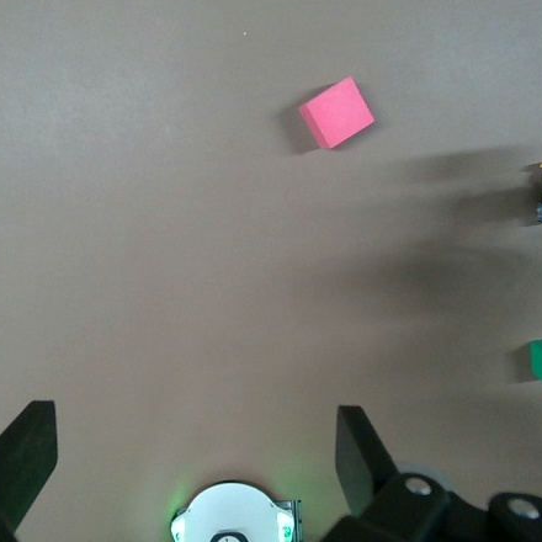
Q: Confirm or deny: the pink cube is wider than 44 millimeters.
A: yes
